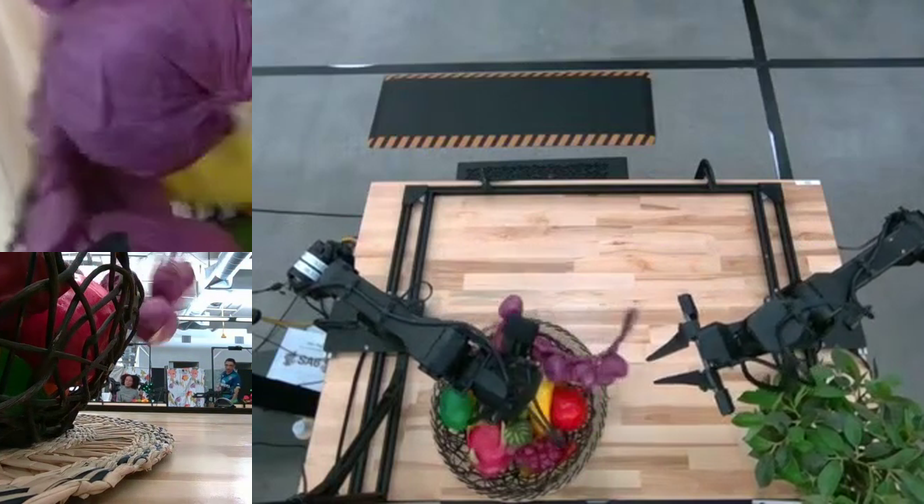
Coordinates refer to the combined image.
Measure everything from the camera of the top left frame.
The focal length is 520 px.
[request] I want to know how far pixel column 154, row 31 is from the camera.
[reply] Around 4.3 inches.
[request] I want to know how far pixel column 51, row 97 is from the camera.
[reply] Around 4.7 inches.
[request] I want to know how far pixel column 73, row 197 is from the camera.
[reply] Around 4.9 inches.
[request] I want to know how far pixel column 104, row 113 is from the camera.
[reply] Around 4.4 inches.
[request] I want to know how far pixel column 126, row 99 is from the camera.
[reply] Around 4.4 inches.
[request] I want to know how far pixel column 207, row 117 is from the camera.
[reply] Around 4.5 inches.
